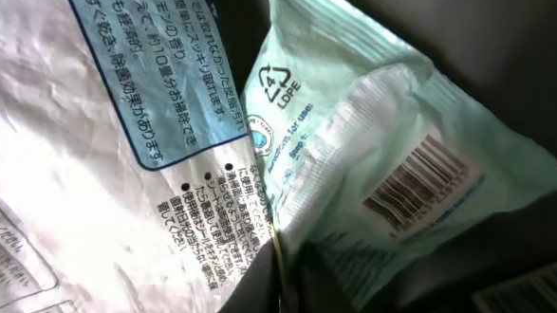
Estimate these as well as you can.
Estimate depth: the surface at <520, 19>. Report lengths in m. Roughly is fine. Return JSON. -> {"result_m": 0.08}
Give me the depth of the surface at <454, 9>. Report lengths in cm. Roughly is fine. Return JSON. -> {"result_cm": 8}
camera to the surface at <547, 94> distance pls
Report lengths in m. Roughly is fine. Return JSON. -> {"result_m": 0.08}
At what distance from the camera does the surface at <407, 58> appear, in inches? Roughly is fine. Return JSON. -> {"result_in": 3}
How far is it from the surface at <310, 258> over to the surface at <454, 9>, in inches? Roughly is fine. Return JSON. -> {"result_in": 3}
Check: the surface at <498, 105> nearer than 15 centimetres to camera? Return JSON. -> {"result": true}
